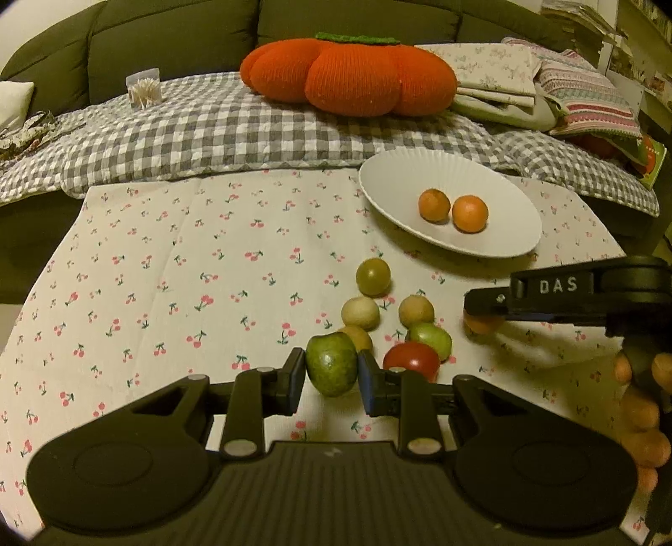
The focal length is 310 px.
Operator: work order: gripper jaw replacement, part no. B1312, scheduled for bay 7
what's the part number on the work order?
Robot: the part number is B1312.
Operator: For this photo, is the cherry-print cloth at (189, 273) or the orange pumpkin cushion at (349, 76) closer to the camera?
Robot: The cherry-print cloth
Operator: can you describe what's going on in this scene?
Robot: a black gripper is reaching over a table covered with a cherry-print cloth, with a small group of round fruits between and beyond its jaws. a white plate holding two orange fruits sits further back, and a second black tool held by a hand comes in from the right. behind the table is a dark green sofa with a checked cover and a big pumpkin-shaped cushion.
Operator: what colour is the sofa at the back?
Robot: dark green
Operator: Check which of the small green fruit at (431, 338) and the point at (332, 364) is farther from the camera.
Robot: The small green fruit
